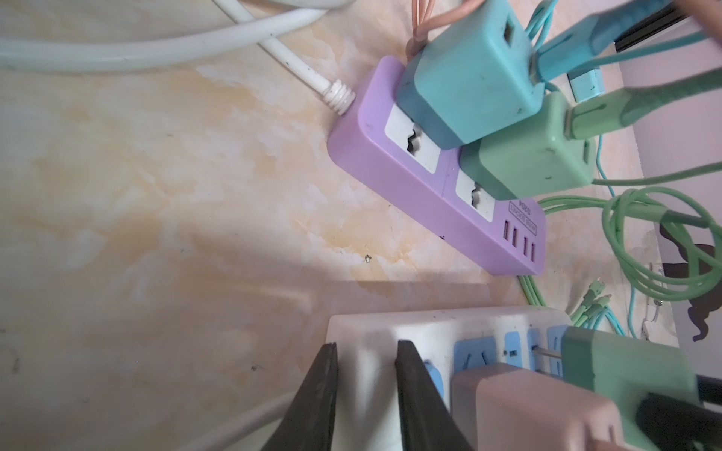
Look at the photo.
Q: Cropping in from just one edge, from which edge, bottom or top, would the white power strip at pixel (464, 339) survive longer than the purple power strip at pixel (502, 245)?
A: Top.
Q: Which of right or left would make the claim 'the purple power strip at pixel (502, 245) isn't on the gripper's ___' a lie, judging by the camera view?
A: Right.
